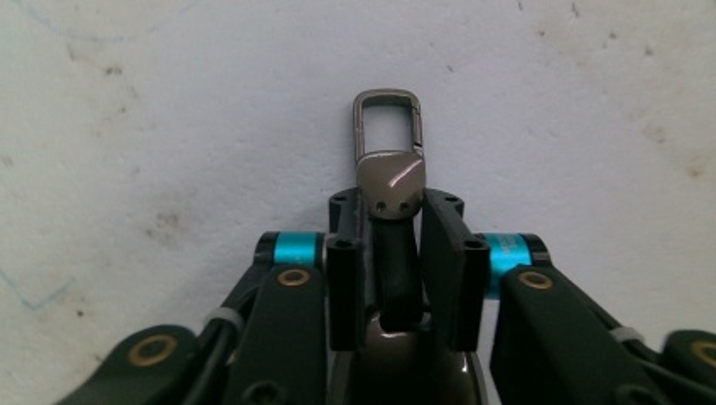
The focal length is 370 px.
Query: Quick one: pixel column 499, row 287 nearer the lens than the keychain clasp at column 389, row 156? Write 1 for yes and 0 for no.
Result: 1
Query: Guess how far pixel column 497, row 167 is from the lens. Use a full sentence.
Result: Pixel column 497, row 167 lies at roughly 0.124 m from the camera.
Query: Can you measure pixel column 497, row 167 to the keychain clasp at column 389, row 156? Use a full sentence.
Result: Pixel column 497, row 167 and the keychain clasp at column 389, row 156 sit about 0.047 m from each other.
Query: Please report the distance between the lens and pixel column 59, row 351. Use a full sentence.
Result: By my estimate, pixel column 59, row 351 is 0.104 m from the camera.
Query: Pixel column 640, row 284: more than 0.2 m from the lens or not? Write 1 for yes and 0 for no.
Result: 0
